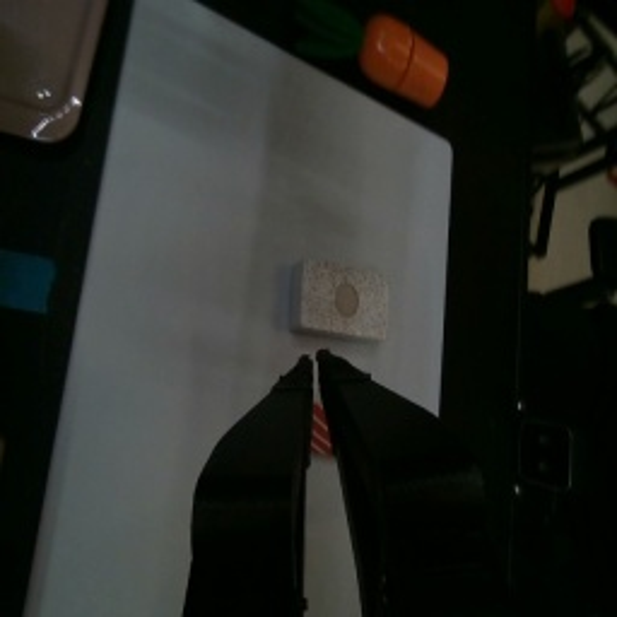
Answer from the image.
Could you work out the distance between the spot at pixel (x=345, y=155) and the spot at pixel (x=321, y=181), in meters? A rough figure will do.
about 0.03 m
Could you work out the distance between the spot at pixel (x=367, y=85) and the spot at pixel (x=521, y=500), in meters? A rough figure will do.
about 0.31 m
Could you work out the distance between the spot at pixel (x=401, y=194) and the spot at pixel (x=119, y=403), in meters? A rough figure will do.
about 0.23 m
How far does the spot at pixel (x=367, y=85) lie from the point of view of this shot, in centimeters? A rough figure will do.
about 30 cm
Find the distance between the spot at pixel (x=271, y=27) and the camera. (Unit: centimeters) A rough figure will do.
about 27 cm
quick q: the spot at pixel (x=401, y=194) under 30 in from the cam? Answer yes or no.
yes
